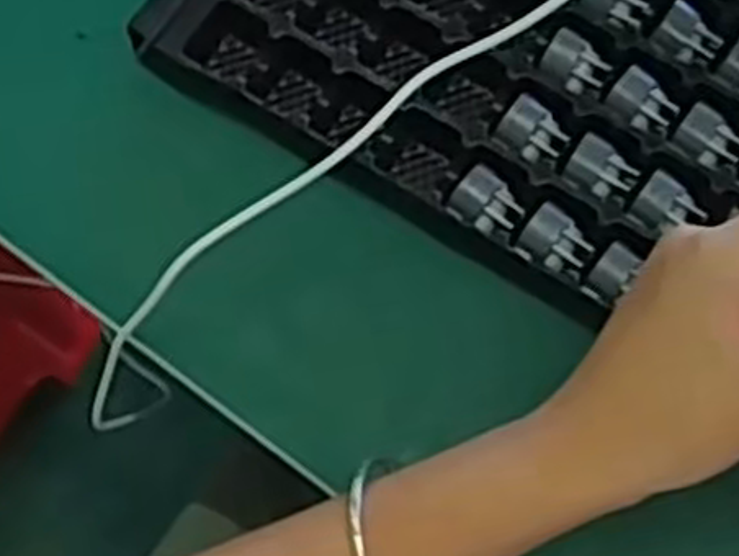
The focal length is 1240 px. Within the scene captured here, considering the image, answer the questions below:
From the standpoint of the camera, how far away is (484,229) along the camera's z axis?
51.9 cm

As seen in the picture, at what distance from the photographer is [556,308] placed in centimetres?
50.8

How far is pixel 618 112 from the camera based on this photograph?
0.53 m

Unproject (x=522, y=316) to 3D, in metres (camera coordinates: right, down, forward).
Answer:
(0.063, 0.016, 0.510)

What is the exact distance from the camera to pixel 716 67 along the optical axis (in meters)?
0.54

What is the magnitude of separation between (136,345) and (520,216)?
0.17m

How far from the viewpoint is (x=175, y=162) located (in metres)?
0.54

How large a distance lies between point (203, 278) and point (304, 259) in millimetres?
44

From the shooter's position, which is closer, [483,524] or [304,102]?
[483,524]

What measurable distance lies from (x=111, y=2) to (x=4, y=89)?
0.06 meters

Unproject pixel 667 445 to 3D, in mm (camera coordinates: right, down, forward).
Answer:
(96, 54, 399)

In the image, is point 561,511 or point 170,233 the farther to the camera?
point 170,233

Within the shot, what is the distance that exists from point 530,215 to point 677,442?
0.14 meters

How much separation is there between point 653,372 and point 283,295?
0.618 ft

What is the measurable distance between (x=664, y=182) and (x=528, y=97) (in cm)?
6.9

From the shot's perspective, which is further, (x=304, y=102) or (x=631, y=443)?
(x=304, y=102)

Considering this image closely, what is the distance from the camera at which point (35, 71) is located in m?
0.57

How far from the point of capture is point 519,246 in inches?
20.30

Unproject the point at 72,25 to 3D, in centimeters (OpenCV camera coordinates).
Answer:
(-13.7, -11.7, 57.2)

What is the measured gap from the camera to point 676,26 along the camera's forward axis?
0.54m

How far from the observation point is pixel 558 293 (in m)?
0.51
